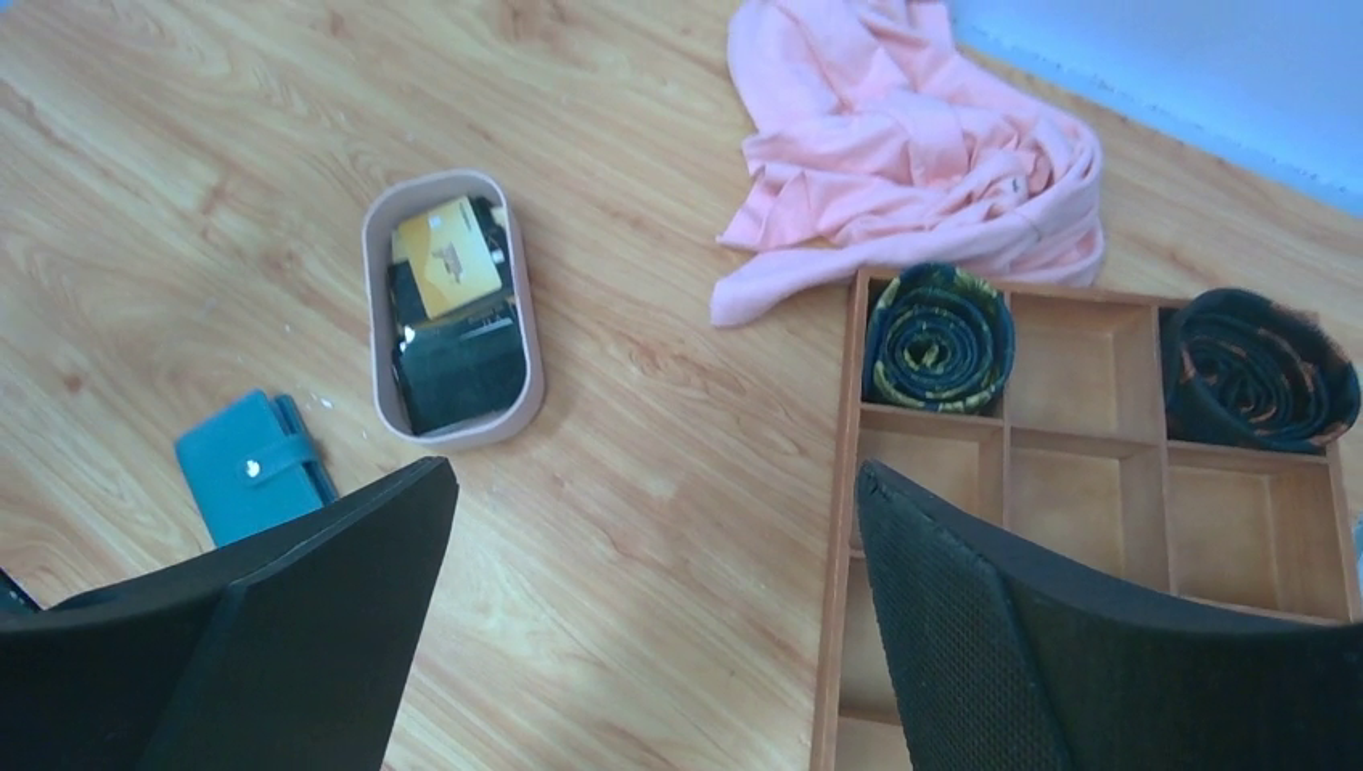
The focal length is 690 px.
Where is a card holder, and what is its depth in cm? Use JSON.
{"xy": [257, 481], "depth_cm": 44.3}
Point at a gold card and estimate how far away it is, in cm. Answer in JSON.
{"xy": [437, 240], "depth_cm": 48.4}
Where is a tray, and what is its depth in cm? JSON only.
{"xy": [1204, 521], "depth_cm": 38.9}
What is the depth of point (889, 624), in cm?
12.4
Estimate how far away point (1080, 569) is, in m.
0.086
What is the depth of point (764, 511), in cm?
43.2
